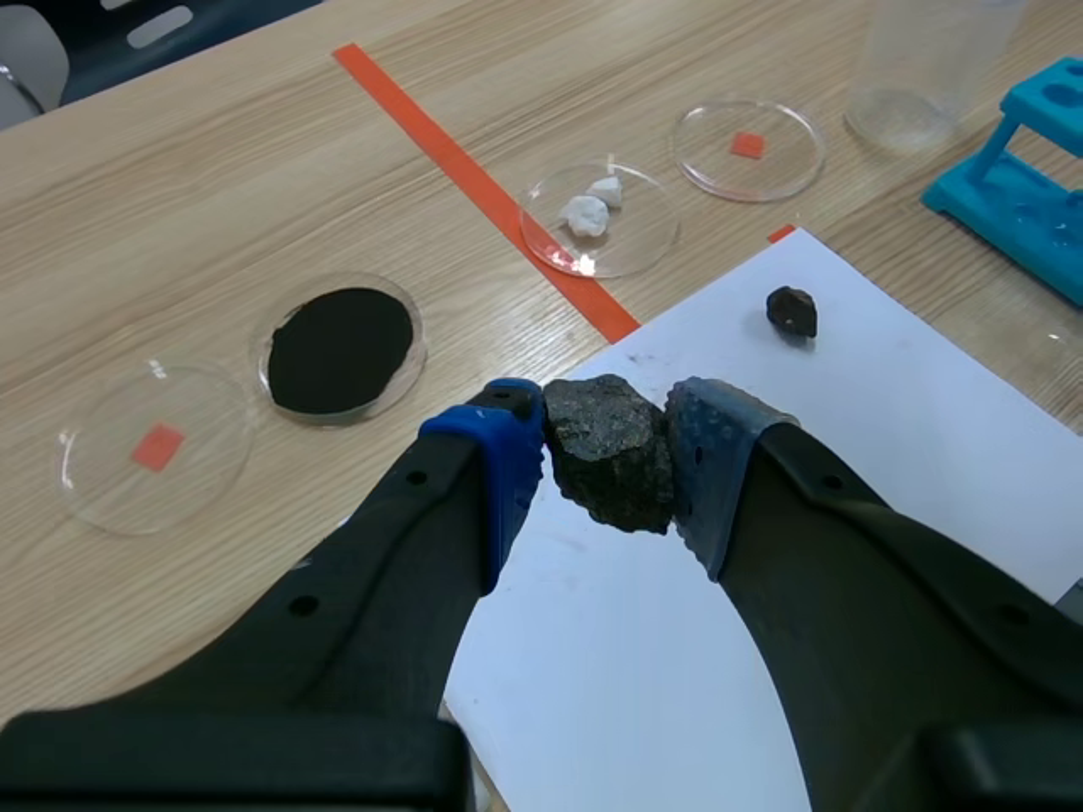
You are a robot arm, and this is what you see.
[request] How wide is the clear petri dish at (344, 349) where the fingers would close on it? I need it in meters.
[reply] ~0.09 m
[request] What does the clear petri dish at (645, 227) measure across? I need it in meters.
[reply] ~0.09 m
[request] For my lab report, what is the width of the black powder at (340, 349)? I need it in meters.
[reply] ~0.07 m
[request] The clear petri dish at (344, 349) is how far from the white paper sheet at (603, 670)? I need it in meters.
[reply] ~0.20 m
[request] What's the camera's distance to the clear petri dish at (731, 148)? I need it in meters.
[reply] ~0.41 m
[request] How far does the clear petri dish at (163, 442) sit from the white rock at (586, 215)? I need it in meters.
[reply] ~0.25 m
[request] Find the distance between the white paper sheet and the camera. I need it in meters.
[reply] ~0.26 m
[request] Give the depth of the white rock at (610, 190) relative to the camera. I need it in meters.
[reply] ~0.38 m
